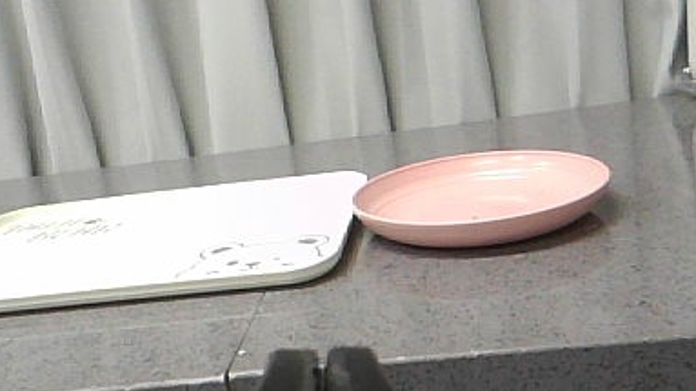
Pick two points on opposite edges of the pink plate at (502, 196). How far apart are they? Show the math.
Real span ≈ 18.7 cm
Endpoints: (357, 212), (608, 185)
Span in pixels = √((608 − 357)² + (212 − 185)²) = 252 px
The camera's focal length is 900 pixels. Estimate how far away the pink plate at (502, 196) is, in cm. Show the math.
Distance = focal length × real span ÷ span in pixels = 900 × 18.7 ÷ 252 = 66.8 cm
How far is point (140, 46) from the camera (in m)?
1.091
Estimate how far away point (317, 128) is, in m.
1.117
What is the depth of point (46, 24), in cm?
110.3
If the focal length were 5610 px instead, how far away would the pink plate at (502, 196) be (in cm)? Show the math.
Distance = focal length × real span ÷ span in pixels = 5610 × 18.7 ÷ 252 = 416.3 cm
